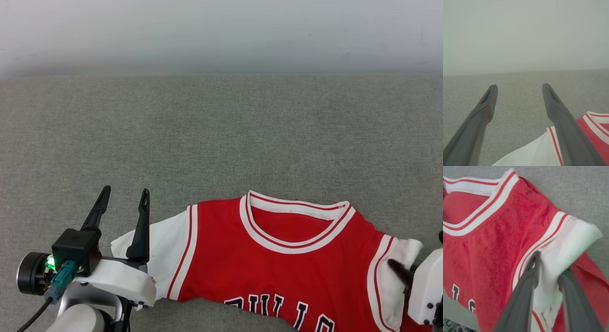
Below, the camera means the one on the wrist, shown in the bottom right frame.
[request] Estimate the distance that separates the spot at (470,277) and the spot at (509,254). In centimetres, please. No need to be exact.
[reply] 6
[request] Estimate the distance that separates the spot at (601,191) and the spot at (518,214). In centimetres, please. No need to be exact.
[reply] 10
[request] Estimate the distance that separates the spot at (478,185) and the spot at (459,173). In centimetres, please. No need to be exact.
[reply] 8
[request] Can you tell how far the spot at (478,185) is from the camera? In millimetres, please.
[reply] 166
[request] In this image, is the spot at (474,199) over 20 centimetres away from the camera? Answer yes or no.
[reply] No
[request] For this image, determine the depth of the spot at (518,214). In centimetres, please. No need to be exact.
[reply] 14
